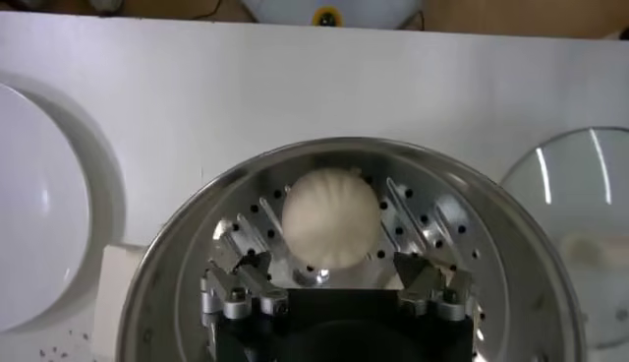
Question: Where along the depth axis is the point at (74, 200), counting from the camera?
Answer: approximately 0.40 m

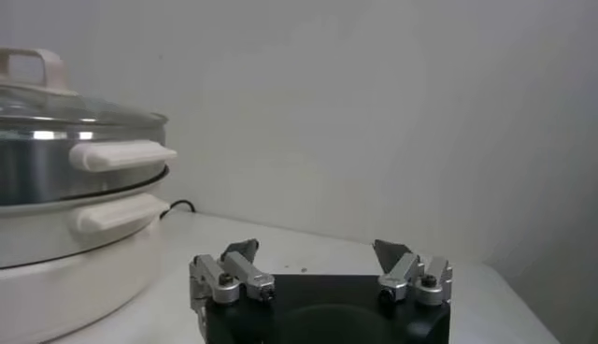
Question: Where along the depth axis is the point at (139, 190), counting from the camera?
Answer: approximately 0.33 m

